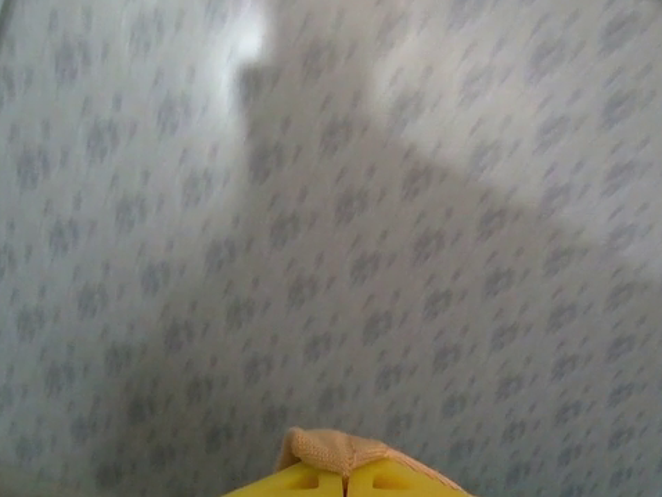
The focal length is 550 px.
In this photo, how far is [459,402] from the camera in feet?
2.599

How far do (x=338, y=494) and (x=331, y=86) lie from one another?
1.949 ft

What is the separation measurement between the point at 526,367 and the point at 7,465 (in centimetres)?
75.6

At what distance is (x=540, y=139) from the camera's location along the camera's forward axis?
2.203 feet

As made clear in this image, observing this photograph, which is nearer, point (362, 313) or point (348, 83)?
point (348, 83)

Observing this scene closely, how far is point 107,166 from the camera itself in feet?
2.072

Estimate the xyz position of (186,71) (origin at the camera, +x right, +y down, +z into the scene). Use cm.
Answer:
(-15.8, -19.3, 60.5)

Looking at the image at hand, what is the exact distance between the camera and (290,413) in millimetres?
769

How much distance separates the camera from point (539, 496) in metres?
0.872

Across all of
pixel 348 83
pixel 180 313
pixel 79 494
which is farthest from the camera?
pixel 79 494

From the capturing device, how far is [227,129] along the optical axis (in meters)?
0.630

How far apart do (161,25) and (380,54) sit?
9.34 inches

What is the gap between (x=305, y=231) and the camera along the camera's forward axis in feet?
2.235

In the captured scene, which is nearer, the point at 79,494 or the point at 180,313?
the point at 180,313

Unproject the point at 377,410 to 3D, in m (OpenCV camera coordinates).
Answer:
(0.068, 0.237, 0.783)

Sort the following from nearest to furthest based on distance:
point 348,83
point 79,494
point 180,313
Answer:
point 348,83 → point 180,313 → point 79,494

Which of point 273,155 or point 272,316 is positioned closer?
point 273,155

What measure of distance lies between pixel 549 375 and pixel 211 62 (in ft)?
2.061

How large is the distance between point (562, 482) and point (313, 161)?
0.670 meters

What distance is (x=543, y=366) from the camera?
0.785 metres

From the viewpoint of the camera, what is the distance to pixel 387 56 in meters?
0.621

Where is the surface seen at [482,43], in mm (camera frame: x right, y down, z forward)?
(172, -232, 627)

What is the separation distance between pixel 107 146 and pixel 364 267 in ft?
1.114
